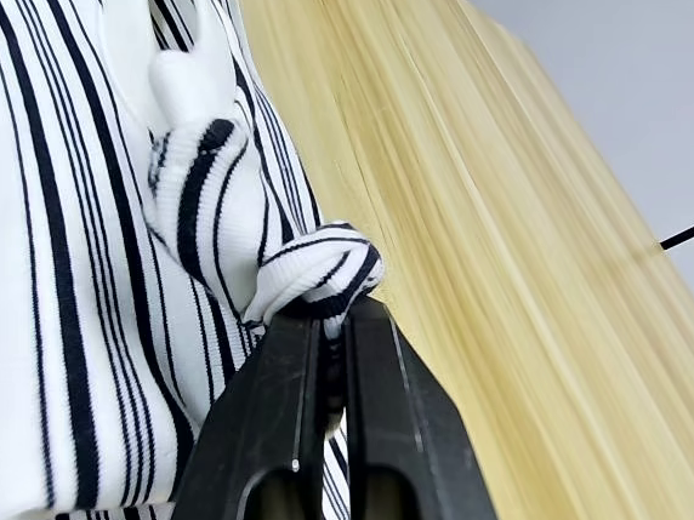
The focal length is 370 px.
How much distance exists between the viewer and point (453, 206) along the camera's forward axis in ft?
1.04

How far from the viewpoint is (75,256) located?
114mm

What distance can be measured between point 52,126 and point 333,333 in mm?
131

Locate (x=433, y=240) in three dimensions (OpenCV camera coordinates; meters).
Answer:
(0.064, -0.014, 0.275)

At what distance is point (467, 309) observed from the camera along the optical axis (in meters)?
0.26

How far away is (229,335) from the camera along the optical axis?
0.439 feet

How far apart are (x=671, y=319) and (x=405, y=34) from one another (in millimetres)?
518

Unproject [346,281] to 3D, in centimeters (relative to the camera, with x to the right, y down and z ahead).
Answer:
(0.0, 0.5, 7.6)

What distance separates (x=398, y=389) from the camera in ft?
0.20

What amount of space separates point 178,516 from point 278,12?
353 mm

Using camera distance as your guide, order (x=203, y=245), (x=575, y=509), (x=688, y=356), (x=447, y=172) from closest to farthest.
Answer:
(x=203, y=245), (x=575, y=509), (x=447, y=172), (x=688, y=356)

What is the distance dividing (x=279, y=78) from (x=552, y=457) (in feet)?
1.01

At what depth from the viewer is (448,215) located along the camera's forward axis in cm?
30.5

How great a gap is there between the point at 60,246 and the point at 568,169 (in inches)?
25.10

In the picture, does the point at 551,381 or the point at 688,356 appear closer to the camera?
the point at 551,381

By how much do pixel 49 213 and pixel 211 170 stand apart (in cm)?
7.7

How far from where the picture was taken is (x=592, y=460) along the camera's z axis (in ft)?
0.82

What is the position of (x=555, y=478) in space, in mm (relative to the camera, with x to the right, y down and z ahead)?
(126, 132, 219)

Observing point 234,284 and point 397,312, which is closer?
point 234,284

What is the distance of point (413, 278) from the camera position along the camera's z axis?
24.0cm

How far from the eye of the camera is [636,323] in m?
0.42

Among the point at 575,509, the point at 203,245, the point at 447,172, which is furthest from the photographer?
the point at 447,172

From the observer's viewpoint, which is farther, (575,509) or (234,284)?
(575,509)
